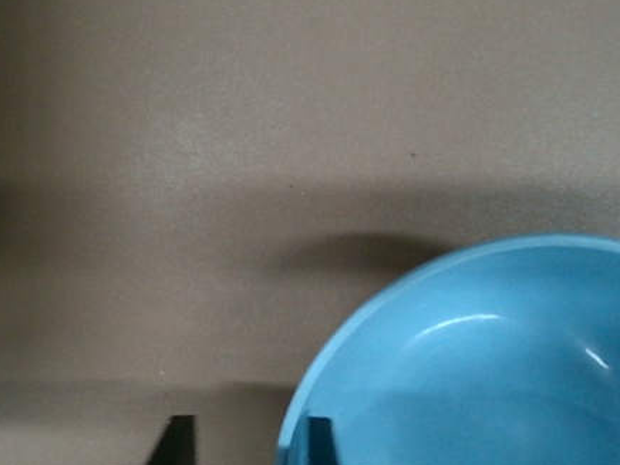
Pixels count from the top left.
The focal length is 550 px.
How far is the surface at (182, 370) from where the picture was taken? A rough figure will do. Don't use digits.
seven inches

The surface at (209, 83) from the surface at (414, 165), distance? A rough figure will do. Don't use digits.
three inches

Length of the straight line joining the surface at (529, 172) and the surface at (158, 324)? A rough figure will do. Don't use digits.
five inches

